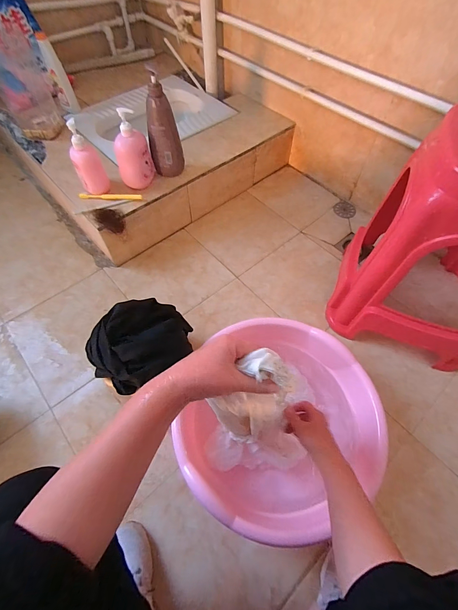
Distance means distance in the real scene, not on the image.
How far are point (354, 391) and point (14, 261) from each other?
99.9cm

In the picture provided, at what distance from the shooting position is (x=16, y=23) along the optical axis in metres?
0.961

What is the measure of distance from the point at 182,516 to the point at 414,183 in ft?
2.577

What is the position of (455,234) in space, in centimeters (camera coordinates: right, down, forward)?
(37.9, -11.9, 47.9)

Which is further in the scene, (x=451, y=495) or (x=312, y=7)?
(x=312, y=7)

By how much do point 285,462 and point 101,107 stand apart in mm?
1264

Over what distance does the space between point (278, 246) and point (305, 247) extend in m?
0.087

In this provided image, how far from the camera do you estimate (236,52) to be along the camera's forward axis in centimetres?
101.3

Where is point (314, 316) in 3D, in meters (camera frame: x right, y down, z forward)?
(0.243, 0.032, 0.811)

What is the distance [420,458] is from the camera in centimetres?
61.3

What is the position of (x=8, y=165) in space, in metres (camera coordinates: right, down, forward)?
(-0.849, -0.536, 1.101)

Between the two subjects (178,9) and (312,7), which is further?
(178,9)

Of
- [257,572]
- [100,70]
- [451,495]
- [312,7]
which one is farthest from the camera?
[100,70]

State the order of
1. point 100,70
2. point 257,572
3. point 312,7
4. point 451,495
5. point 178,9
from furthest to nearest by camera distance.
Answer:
point 100,70
point 178,9
point 312,7
point 451,495
point 257,572

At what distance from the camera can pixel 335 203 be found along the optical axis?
1.030 m

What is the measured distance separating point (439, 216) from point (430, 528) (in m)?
0.589

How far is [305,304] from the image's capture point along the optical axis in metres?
0.835

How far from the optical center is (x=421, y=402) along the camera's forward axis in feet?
2.255

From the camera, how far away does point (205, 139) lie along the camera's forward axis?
961 millimetres

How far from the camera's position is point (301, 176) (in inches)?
42.62

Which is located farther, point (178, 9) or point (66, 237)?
point (178, 9)

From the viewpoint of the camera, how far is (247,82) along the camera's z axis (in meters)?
1.061

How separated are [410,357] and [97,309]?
84.8 cm
